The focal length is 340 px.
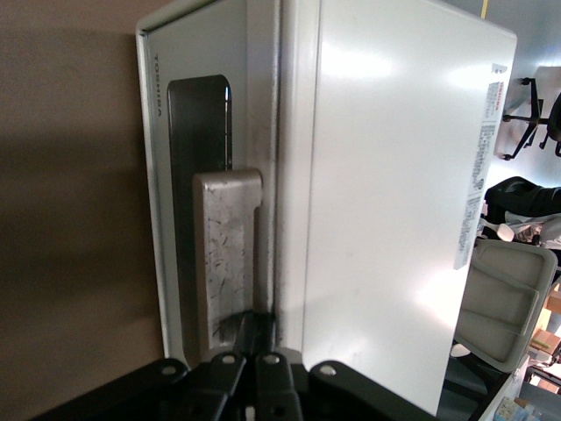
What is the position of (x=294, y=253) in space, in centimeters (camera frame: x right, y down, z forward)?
(0.4, 1.9, 14.7)

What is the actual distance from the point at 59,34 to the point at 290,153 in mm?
218

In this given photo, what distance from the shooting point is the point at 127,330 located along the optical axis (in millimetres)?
323

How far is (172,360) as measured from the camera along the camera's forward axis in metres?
0.107

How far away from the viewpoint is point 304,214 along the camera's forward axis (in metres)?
0.144

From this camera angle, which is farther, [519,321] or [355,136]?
[519,321]

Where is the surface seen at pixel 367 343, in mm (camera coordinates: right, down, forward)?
(50, 80, 203)

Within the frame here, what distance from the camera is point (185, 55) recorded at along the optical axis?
0.190 metres

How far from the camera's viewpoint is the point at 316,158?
140 mm

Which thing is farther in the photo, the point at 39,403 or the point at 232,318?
the point at 39,403

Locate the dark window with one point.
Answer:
[197,132]

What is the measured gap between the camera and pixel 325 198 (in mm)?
149

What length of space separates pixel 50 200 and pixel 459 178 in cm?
30.1

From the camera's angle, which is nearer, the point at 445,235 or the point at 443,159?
the point at 443,159

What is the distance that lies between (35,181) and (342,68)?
240 millimetres

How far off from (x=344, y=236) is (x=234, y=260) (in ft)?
0.179

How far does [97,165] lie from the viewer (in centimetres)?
27.2

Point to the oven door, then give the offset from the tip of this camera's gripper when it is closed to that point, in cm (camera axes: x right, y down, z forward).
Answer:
(167, 220), offset (-8.1, -4.6, 10.8)

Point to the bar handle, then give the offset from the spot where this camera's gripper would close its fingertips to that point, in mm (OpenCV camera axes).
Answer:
(228,254), offset (-14, -35, -12)

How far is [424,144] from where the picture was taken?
188mm
